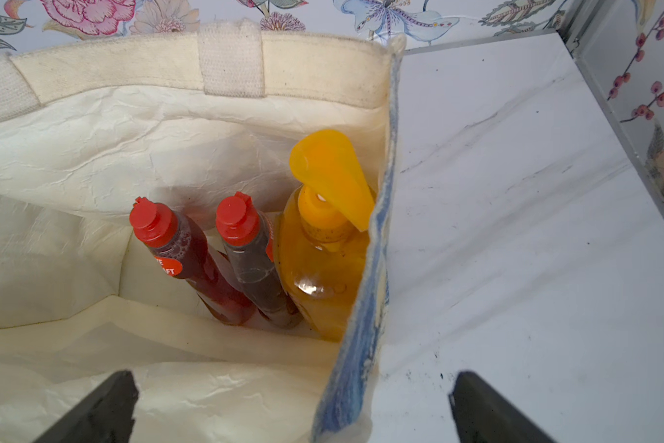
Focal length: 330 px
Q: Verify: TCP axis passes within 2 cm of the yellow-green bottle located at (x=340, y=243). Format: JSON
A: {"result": false}
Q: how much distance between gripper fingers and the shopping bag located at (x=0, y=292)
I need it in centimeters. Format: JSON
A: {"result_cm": 32.9}
